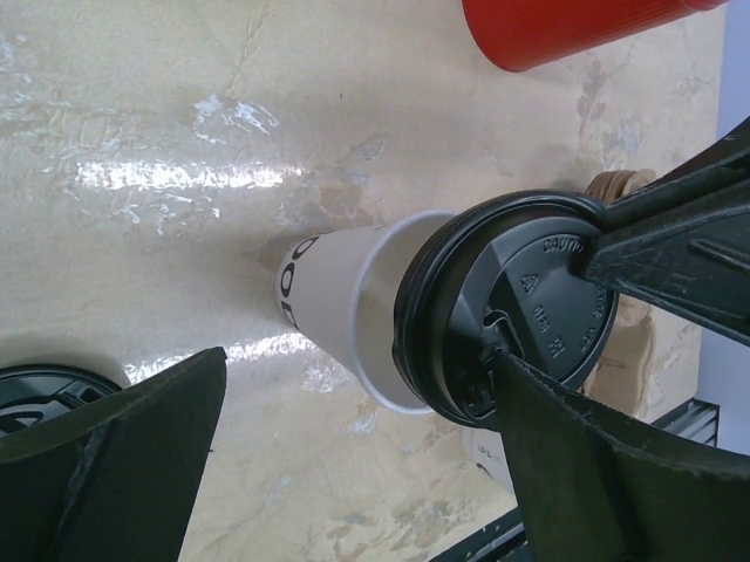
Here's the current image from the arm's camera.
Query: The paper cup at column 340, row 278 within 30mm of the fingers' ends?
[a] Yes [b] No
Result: b
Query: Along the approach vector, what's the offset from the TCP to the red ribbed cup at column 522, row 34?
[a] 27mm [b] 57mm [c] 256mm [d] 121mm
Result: c
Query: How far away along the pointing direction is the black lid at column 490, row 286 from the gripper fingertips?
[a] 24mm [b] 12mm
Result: b
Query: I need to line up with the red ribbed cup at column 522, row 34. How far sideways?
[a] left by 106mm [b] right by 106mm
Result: b
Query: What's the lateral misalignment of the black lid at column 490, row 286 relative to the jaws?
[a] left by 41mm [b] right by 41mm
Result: b
